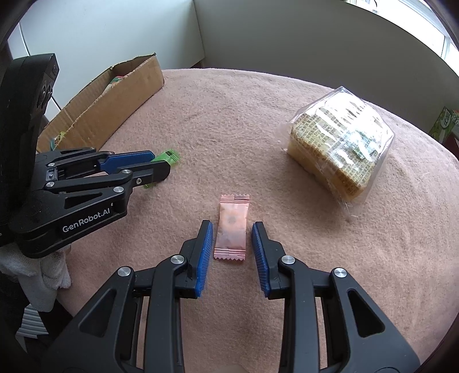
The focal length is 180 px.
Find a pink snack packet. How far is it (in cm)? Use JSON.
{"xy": [231, 230], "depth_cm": 12.2}
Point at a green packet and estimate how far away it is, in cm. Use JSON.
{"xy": [168, 156], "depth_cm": 16.4}
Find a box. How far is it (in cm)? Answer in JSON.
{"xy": [114, 106], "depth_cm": 19.0}
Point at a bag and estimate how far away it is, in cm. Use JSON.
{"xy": [342, 144], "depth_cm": 11.5}
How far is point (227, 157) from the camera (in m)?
0.162
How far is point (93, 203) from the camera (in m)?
0.073
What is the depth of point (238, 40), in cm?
52.9
